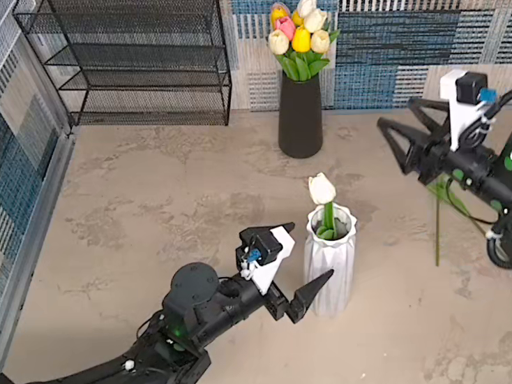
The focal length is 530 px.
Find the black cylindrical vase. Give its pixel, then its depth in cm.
(300, 105), 108.0 cm
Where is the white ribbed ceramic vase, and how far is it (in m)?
(335, 256), 0.770 m
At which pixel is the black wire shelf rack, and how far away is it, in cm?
(169, 63), 117.2 cm
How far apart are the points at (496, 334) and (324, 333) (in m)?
0.296
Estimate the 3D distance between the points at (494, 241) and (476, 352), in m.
0.359
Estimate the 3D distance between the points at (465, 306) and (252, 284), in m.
0.438
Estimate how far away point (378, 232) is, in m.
1.046
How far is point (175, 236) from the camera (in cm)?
102.7
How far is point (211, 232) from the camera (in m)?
1.032
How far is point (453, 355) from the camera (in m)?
0.881
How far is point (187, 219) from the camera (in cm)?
105.4
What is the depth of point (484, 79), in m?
0.614
